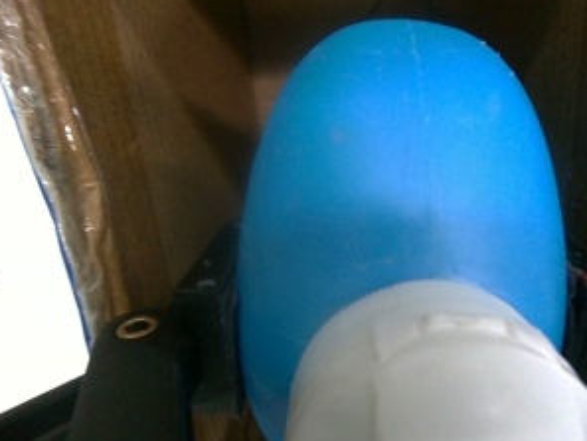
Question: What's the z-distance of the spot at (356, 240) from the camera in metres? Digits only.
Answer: 0.066

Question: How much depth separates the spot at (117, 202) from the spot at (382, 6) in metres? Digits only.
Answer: 0.134

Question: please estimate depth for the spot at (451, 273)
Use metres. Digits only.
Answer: 0.064

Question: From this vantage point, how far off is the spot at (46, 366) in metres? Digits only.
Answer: 0.299

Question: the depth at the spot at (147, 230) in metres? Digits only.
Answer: 0.074

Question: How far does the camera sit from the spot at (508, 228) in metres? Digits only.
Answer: 0.065

